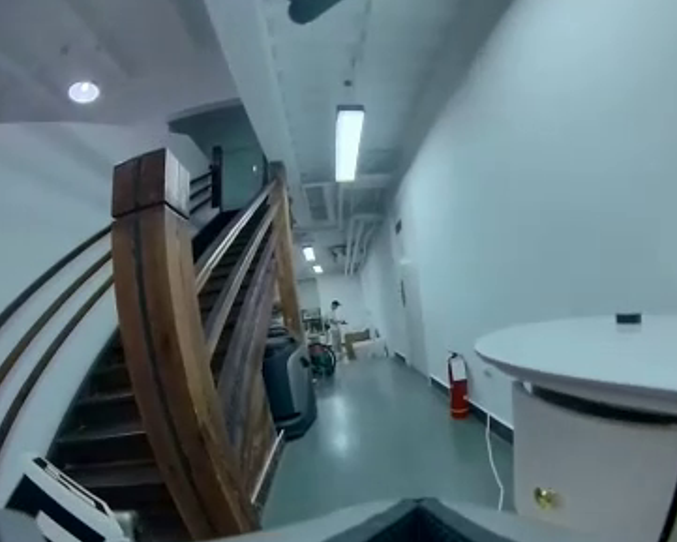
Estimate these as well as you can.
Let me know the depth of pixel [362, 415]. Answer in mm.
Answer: 2000
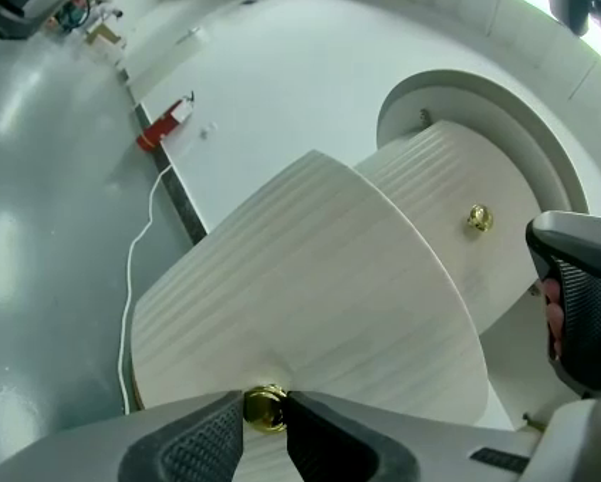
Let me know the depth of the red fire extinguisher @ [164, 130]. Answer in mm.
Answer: 1165
